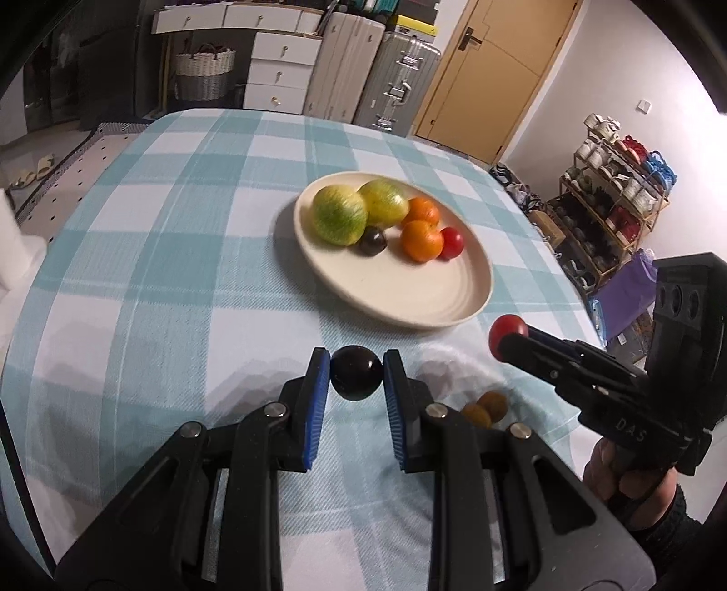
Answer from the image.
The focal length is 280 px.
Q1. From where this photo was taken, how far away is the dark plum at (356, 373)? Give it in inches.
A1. Close to 4.6 inches.

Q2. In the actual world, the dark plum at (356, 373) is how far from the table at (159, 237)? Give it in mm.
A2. Looks like 202 millimeters.

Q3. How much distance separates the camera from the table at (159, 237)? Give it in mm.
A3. 195 millimeters.

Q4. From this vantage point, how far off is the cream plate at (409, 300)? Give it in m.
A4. It's roughly 0.232 meters from the lens.

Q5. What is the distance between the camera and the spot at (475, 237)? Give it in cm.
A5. Depth: 28.7 centimeters.

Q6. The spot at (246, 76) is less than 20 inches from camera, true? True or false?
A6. False

